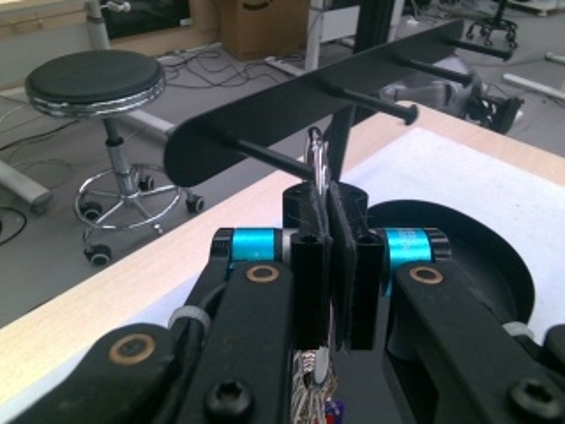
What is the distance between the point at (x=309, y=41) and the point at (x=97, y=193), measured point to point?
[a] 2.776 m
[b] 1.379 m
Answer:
[b]
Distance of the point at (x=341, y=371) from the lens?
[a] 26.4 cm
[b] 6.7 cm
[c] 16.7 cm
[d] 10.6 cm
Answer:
[a]
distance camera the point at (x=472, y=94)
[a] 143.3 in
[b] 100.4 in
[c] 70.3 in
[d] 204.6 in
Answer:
[c]
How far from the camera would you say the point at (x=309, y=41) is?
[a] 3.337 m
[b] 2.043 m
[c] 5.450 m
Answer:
[b]
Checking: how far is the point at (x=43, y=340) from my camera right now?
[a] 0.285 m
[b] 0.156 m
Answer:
[a]
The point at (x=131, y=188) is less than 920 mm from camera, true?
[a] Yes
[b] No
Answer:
[b]
